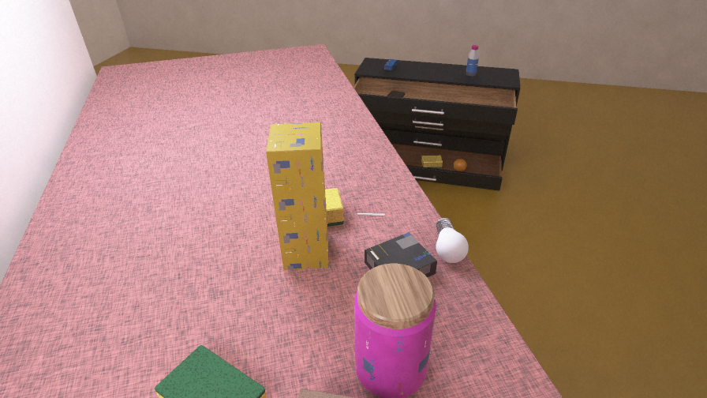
Tell me the distance from the viewpoint to the jar located at (393,329).
[A] 34.0 in
[B] 17.8 in
[C] 124.0 in
[D] 64.9 in
B

Next: pixel (342,222) or the box located at (299,193), which is closer to the camera?
[A] pixel (342,222)
[B] the box located at (299,193)
B

which is deeper the bulb located at (450,242) or pixel (660,259)
[A] the bulb located at (450,242)
[B] pixel (660,259)
B

